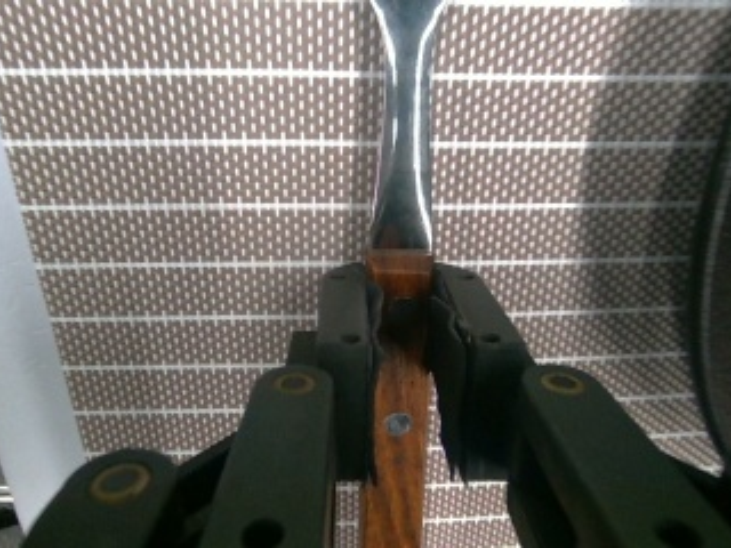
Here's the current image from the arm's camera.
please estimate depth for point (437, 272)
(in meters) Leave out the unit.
0.098
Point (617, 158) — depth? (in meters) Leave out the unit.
0.103
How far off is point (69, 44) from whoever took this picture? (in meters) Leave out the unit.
0.088
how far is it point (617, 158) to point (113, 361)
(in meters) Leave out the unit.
0.121
